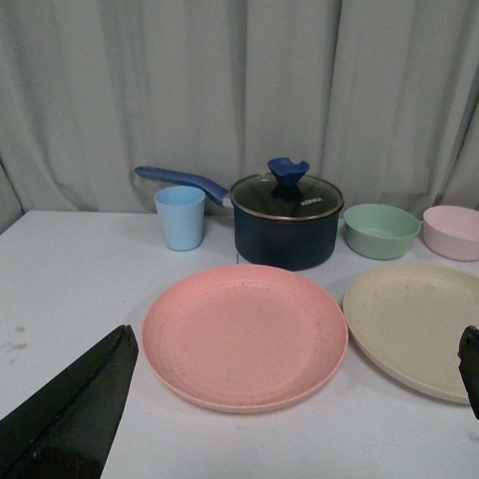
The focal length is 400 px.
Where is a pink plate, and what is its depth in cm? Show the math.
Position in the image: (243, 338)
Opposite edges: (142, 339), (346, 339)
Size in the image = 346 - 142 = 204 px
True size ≈ 22.1 cm
Distance from the camera = focal length * true size / size in the image = 400 * 22.1 / 204 = 43.3 cm
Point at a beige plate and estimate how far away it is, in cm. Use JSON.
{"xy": [409, 311], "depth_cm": 50.2}
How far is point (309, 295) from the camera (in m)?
0.51
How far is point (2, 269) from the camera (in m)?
0.59
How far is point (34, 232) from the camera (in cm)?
68.6
